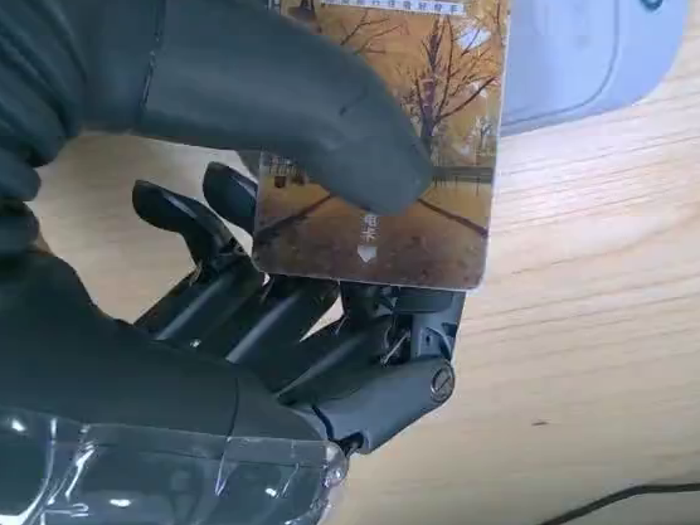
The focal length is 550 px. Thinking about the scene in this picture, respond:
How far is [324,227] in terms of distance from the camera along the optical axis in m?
0.12

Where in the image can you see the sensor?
[596, 29]

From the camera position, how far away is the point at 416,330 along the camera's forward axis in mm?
129

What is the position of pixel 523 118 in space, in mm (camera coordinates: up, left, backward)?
(40, -49, -148)

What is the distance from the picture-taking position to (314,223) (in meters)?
0.12

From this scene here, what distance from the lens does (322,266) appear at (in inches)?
4.79

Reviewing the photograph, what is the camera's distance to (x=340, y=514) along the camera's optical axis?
0.32m

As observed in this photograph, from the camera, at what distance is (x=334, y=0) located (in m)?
0.12

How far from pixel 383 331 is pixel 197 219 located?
0.205 ft

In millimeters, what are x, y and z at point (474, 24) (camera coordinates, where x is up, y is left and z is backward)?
(50, -26, -111)

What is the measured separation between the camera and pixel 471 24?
11.1 cm

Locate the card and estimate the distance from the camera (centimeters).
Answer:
(460,144), 11.4 centimeters

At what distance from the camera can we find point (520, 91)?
0.14m

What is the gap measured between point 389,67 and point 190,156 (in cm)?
11.5
